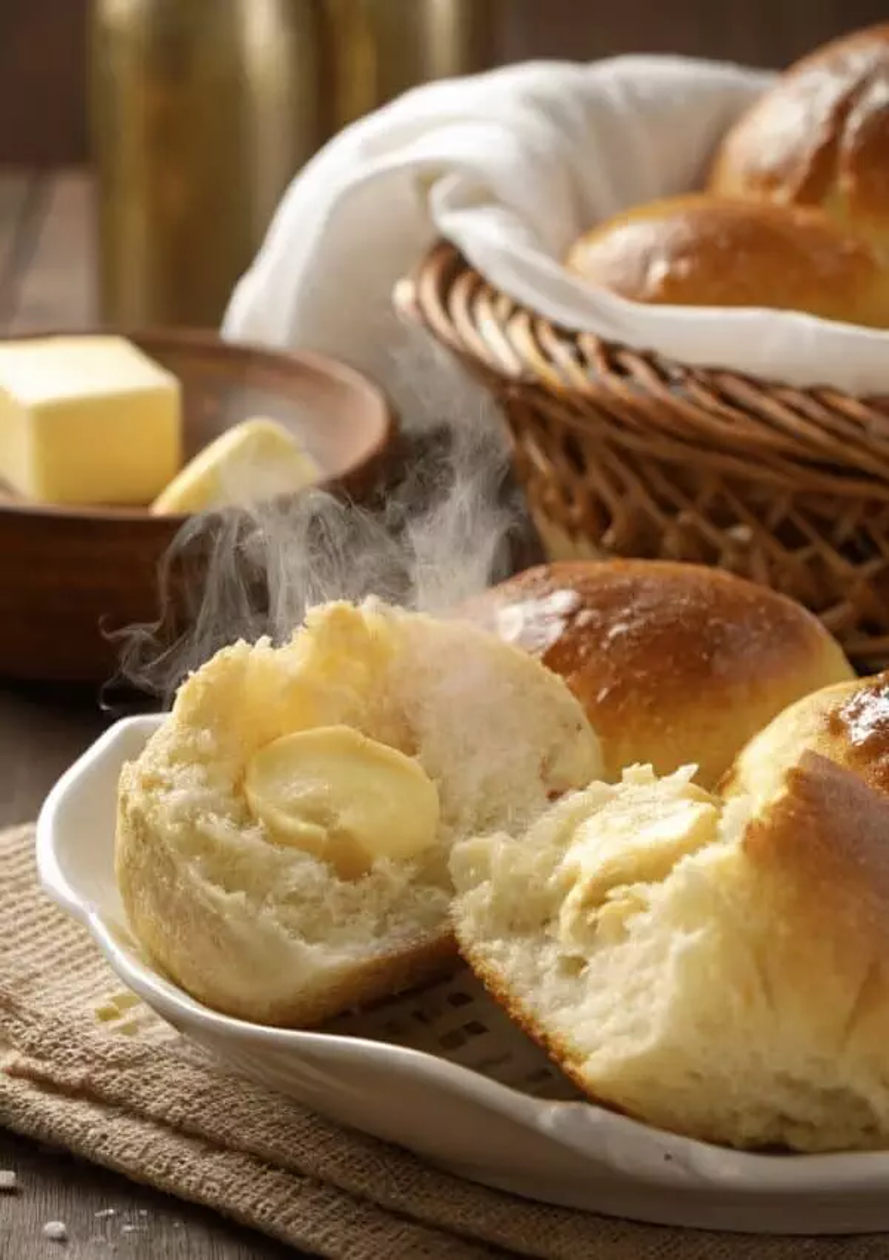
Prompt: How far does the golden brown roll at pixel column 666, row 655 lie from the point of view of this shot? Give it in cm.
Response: Approximately 63.8 centimetres.

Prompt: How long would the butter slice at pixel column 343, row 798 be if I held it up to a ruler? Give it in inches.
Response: It comes to about 1.3 inches.

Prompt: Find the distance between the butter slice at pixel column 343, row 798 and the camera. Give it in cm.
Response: 54.6 centimetres or so.

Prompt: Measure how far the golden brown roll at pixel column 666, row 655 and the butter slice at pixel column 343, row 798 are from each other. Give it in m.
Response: Straight line: 0.111 metres.

